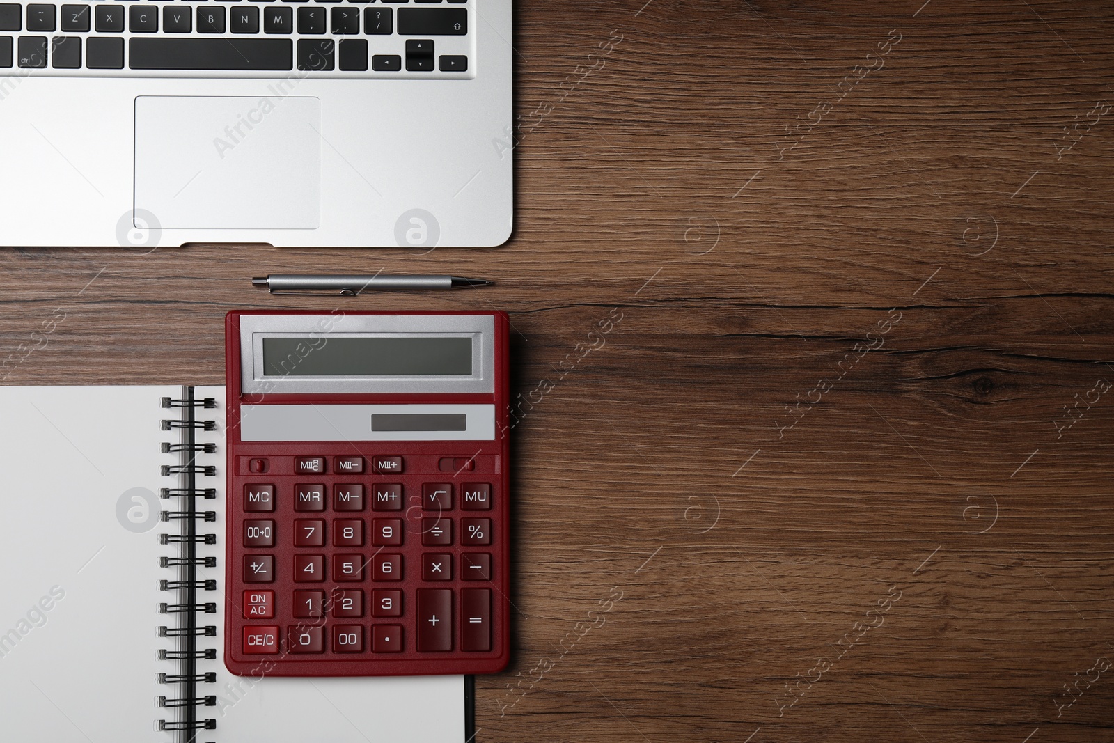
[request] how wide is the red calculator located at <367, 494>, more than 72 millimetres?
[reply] Yes.
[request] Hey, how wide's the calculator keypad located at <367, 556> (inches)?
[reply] ~5.6 inches.
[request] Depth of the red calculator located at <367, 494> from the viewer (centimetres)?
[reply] ~46.9 centimetres.
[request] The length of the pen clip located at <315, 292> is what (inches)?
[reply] ~2.1 inches.
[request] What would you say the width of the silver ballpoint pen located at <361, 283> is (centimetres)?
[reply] ~0.9 centimetres.
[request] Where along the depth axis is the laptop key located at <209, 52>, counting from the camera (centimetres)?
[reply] ~47.4 centimetres.
